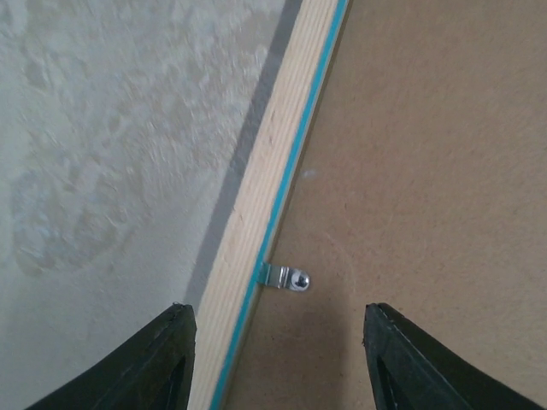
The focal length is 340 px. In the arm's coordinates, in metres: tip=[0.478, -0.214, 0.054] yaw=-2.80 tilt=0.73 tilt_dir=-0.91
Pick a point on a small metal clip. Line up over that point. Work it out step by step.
Small metal clip: at (276, 277)
Spot straight below the gripper: (298, 317)
Offset right in the picture ≈ -0.007 m
Offset up in the picture ≈ 0.013 m
Picture right, in the arm's axes = (cos(yaw), sin(yaw)) = (cos(-2.80), sin(-2.80)) = (-0.942, -0.335)
Picture up, in the arm's axes = (-sin(yaw), cos(yaw)) = (0.335, -0.942)
Move = offset right × picture right + offset up × picture up = -0.007 × (-0.942, -0.335) + 0.013 × (0.335, -0.942) = (0.011, -0.010) m
Goal = tip + move = (0.478, -0.214) + (0.011, -0.010) = (0.489, -0.224) m
Distance to move = √(0.011² + (-0.010)²) = 0.015 m
Lined up before the move (within 0.02 m)? 0.015 < 0.02, so yes
